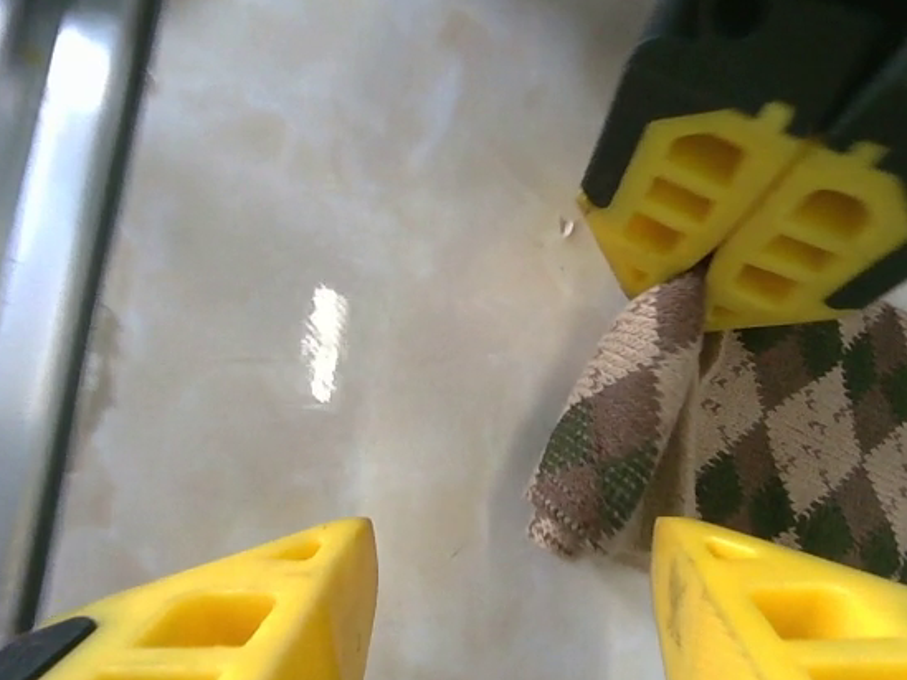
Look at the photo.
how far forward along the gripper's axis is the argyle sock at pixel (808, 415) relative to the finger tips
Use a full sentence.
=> The forward distance from the fingertips along the approach axis to the argyle sock at pixel (808, 415) is 0.053 meters.
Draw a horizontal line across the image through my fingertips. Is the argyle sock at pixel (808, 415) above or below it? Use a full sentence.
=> The argyle sock at pixel (808, 415) appears above the fingertips in the image.
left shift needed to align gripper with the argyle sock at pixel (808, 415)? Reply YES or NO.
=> NO
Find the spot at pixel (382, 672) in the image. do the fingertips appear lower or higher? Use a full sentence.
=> In the image, the fingertips appear higher than the spot at pixel (382, 672).
